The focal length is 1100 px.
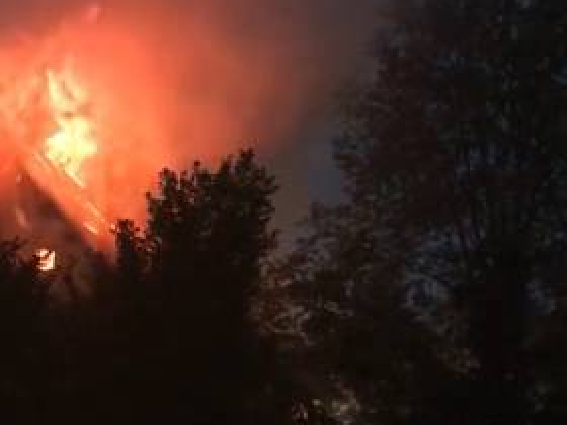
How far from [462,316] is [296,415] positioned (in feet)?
24.4

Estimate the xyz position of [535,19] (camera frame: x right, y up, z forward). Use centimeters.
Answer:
(446, 343, 1956)

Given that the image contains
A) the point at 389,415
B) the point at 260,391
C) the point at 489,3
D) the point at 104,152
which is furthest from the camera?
the point at 104,152

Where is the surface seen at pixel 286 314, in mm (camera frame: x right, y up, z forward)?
(39, -1401, 15092)

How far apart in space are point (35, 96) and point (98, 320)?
3599 cm

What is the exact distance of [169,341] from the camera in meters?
10.8

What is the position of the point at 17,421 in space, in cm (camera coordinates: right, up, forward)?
(-249, -196, 1023)

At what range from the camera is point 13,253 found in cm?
1185

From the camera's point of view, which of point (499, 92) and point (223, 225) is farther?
point (499, 92)

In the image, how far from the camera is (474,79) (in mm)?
19493

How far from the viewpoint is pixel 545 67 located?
19.4 meters

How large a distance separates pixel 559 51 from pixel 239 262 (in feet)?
32.8

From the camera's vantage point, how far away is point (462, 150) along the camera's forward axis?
1958cm

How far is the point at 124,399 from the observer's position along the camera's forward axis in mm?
10560

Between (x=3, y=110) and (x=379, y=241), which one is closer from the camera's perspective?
(x=379, y=241)

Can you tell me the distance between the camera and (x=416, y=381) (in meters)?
16.9

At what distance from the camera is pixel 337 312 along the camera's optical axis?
17.7 m

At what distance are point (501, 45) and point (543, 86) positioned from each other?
104 cm

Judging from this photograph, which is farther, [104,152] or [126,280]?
[104,152]

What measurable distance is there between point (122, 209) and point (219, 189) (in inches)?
1203

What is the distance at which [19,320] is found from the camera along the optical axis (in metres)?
11.0

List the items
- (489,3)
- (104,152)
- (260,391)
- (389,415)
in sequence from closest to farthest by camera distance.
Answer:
(260,391)
(389,415)
(489,3)
(104,152)

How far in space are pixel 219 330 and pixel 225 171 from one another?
80.1 inches
